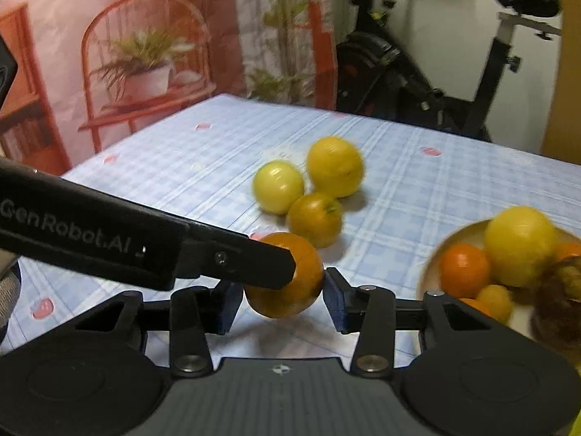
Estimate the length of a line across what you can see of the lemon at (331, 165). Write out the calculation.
Actual span ≈ 5.3 cm
Edge pixels: (308, 154), (362, 179)
Span in the image = √((362 − 308)² + (179 − 154)²) = 60 px
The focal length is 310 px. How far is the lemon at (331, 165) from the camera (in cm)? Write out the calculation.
Distance from the camera = focal length × actual span ÷ span in the image = 310 × 5.3 ÷ 60 = 27.4 cm
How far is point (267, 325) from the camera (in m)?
0.182
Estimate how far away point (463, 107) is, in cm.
88.0
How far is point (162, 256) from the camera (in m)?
0.070
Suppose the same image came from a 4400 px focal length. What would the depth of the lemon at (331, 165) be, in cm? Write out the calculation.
Distance from the camera = focal length × actual span ÷ span in the image = 4400 × 5.3 ÷ 60 = 388.7 cm
